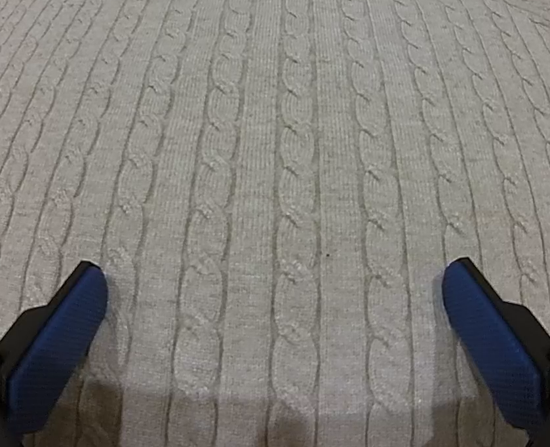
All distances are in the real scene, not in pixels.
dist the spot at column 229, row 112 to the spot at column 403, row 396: 121 millimeters
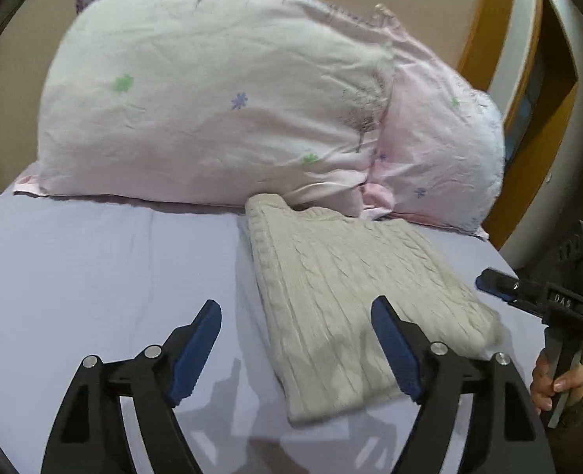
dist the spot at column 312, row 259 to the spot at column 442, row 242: 361 millimeters
